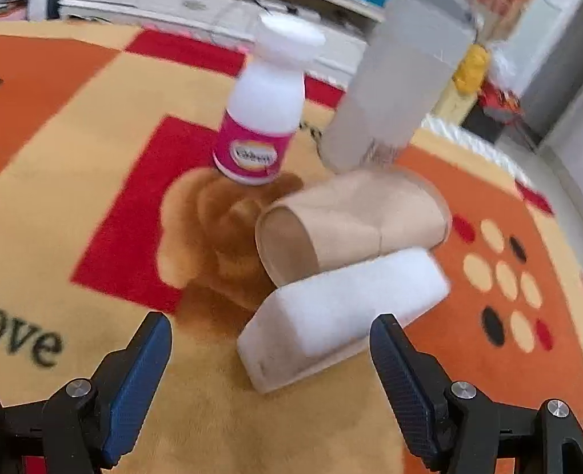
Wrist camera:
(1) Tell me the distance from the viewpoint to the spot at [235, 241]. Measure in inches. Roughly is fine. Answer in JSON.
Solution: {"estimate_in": 8}
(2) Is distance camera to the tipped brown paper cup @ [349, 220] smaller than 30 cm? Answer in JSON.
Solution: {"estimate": true}
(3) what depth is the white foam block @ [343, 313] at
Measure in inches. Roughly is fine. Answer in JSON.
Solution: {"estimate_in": 5}
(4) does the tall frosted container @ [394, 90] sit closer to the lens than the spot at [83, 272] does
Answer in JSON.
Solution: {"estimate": false}
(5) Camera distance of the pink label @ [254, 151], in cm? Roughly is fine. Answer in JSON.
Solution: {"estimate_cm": 21}
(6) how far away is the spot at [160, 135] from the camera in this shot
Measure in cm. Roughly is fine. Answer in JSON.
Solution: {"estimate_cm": 23}
